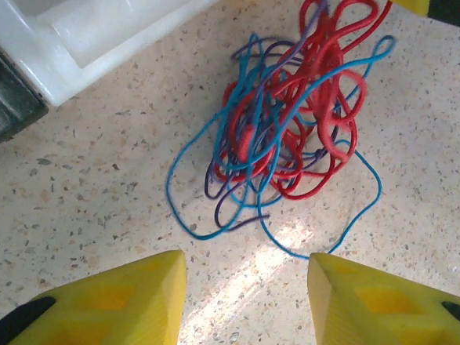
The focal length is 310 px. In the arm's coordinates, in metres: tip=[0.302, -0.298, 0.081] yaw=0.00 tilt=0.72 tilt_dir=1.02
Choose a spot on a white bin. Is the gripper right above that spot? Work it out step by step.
White bin: at (109, 23)
Where the gripper would land: (191, 238)
Error right in the picture: about -0.043 m
Error up in the picture: about 0.084 m
Picture right, in the arm's axes = (cos(yaw), sin(yaw)) = (cos(0.00), sin(0.00)) = (1.000, 0.000)
Picture up, in the arm's axes = (-sin(yaw), cos(yaw)) = (0.000, 1.000)
Move = error right * picture right + error up * picture up = -0.043 * (1.000, 0.000) + 0.084 * (0.000, 1.000) = (-0.043, 0.084) m
Goal = tip + move = (0.302, -0.298) + (-0.043, 0.084) = (0.259, -0.214) m
Length of the move = sqrt((-0.043)^2 + 0.084^2) = 0.094 m
Lined up (within 0.02 m)? 0.094 >= 0.02, so no
